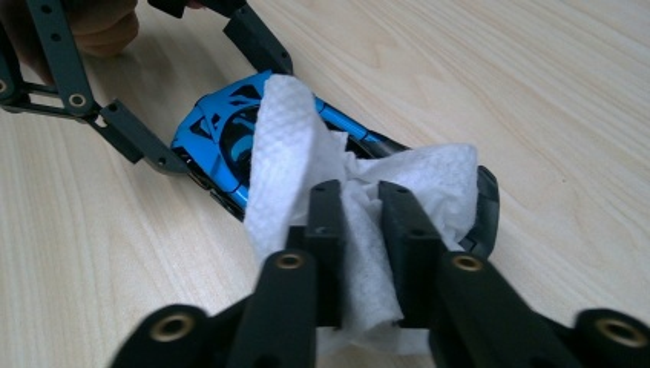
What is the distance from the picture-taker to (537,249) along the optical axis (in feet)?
0.45

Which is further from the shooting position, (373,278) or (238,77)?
(238,77)

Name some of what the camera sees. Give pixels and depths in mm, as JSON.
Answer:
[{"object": "white wipe", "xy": [307, 161], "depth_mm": 94}]

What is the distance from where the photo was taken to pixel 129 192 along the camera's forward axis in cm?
16.6

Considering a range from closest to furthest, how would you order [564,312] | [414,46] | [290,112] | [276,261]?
[276,261] → [290,112] → [564,312] → [414,46]

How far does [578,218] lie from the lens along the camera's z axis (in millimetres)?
141

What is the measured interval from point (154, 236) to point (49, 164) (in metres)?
0.08

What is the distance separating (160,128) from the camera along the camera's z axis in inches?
7.36

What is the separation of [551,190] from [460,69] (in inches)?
3.37

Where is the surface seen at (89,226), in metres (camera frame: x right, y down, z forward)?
(-0.112, 0.020, 0.157)

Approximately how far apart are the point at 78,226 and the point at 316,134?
0.13 m

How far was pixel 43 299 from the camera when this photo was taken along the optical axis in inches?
5.52

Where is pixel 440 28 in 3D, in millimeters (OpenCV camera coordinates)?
(75, -101, 214)

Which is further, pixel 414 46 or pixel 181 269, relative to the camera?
pixel 414 46

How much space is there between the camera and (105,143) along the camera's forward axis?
0.18 metres

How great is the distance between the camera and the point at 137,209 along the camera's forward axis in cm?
16.0

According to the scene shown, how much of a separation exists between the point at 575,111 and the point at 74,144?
0.27 m

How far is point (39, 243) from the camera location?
0.506 feet
